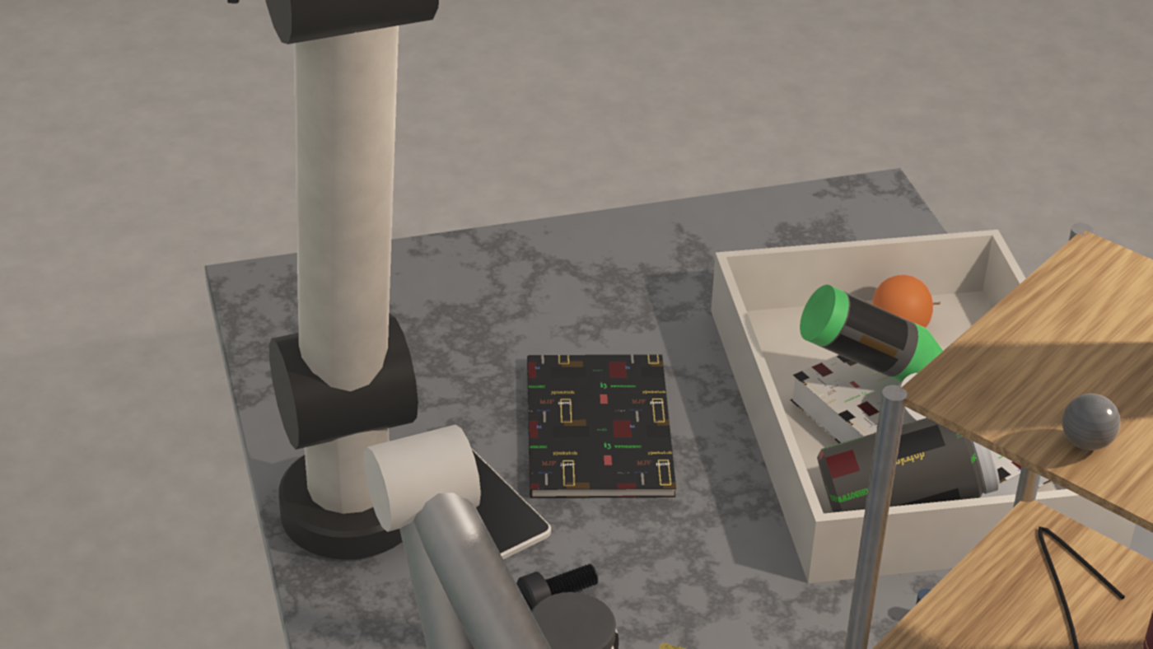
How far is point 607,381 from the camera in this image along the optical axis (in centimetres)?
200.2

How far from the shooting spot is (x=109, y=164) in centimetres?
371.3

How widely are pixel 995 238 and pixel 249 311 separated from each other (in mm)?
773

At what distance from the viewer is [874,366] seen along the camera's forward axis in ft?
6.278

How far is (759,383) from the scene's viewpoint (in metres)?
1.925

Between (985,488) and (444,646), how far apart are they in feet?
1.966

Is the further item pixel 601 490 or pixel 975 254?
pixel 975 254

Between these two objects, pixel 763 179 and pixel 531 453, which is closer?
pixel 531 453

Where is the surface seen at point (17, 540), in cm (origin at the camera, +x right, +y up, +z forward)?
(-80.6, -31.2, 293.8)

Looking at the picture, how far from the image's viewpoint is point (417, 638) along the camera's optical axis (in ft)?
5.716

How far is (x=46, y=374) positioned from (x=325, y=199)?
1814 mm

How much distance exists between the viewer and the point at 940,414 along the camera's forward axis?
4.015 ft

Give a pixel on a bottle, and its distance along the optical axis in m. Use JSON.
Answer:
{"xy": [866, 333], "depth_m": 1.888}

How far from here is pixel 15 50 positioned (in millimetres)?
4024

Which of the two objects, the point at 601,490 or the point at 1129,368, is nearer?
the point at 1129,368

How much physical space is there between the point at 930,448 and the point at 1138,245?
1933 millimetres

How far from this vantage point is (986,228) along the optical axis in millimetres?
3611

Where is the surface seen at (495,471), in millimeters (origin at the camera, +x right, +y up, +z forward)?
(-76, -137, 1902)

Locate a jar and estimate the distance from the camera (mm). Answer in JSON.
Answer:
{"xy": [919, 469], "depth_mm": 1785}
